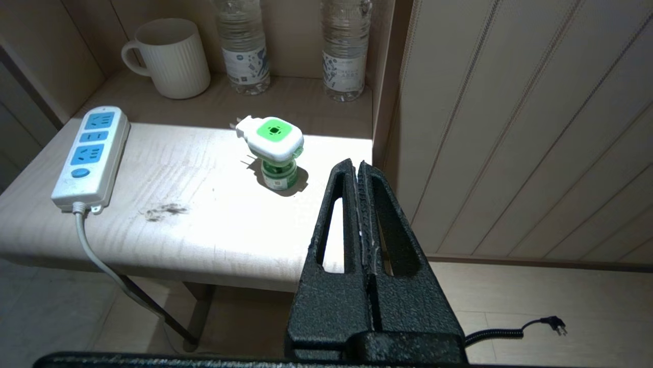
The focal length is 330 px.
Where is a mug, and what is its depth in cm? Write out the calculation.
Pixel: (171, 29)
Edge pixels: (153, 20), (175, 99)
Apparent span = sqrt((175 - 153)**2 + (99 - 20)**2) = 82 px
Actual span ~ 11.6 cm
Distance from the camera = focal length * actual span / apparent span = 330 * 11.6 / 82 = 46.7 cm
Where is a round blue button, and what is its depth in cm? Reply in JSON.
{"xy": [80, 173], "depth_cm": 38.2}
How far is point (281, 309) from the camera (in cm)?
102.2
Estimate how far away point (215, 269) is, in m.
0.359
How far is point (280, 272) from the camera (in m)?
0.339
